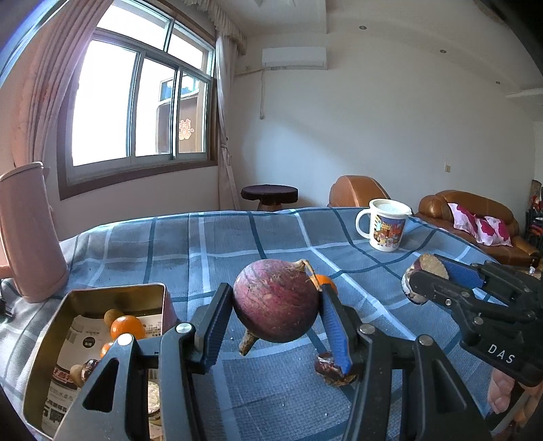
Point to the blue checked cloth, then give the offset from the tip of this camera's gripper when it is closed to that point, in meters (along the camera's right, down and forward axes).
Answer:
(238, 237), offset (-0.067, -0.027, 0.266)

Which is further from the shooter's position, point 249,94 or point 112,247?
point 249,94

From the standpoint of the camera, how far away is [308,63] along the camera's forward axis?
184.4 cm

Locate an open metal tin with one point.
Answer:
(48, 343)

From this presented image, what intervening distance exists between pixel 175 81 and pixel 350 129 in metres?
1.980

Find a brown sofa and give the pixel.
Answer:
[475,210]

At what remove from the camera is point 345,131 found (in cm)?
217.3

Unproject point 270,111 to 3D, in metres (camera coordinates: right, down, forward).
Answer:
(-0.034, -1.525, 2.272)

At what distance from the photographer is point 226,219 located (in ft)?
1.371

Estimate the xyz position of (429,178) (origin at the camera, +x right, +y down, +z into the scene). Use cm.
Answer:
(202.1, -72.3, 208.4)

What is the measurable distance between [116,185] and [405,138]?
2925 mm

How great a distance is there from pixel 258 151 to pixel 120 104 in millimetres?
1785

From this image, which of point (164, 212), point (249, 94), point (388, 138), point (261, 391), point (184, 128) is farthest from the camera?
point (249, 94)

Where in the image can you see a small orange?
(326, 281)

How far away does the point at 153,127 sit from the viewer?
1357 mm

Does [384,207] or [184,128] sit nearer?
[384,207]

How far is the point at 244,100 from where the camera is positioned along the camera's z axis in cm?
227.2

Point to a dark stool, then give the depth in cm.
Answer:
(270, 193), 209.2 cm

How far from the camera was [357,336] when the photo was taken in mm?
73

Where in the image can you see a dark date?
(334, 370)

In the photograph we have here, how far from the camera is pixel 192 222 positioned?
0.400 m

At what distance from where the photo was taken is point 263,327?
96 millimetres

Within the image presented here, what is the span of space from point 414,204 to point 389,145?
2.708 feet
